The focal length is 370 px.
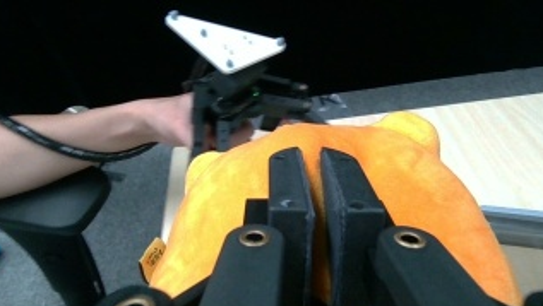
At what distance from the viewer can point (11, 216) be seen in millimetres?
391

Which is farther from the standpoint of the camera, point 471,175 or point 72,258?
point 72,258

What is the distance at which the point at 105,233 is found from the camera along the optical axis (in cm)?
125.5

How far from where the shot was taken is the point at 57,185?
16.41 inches

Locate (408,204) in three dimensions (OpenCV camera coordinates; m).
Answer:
(0.035, 0.013, 0.095)

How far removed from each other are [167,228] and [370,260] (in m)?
0.392

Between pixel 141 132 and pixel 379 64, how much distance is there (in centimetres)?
101.6

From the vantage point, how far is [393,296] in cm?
6.4

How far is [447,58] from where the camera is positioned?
1251 millimetres

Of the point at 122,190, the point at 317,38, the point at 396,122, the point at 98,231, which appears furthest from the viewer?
the point at 122,190

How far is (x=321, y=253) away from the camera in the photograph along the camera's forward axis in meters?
0.088

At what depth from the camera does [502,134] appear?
491mm

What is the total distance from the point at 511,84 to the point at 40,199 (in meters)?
1.723

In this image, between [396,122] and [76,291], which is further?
[76,291]

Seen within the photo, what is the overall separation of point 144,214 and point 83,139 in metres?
0.960

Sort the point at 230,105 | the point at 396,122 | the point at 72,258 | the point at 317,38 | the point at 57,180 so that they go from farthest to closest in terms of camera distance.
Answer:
the point at 317,38 > the point at 72,258 > the point at 57,180 > the point at 230,105 > the point at 396,122

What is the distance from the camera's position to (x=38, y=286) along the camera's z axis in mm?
1121

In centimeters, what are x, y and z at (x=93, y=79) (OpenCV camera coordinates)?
(-59.9, -24.8, 124.5)

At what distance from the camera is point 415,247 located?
6.8cm

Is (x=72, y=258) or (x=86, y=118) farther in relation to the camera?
(x=72, y=258)

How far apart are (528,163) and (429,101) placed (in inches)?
43.80

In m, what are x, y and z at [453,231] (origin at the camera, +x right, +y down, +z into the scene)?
(0.044, 0.019, 0.089)

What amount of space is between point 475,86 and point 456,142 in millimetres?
1249
